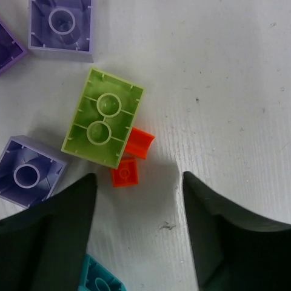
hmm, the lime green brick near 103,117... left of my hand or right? left
